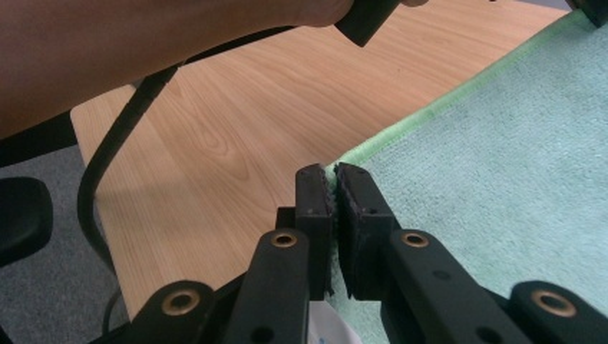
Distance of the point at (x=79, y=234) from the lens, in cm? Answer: It's roughly 99.7 cm from the lens.
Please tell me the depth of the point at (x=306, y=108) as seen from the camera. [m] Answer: Looks like 0.295 m.
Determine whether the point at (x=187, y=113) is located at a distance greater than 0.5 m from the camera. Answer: no
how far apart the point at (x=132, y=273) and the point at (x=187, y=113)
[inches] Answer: About 6.5 in, straight-line.
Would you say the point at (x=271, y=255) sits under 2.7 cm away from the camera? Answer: no
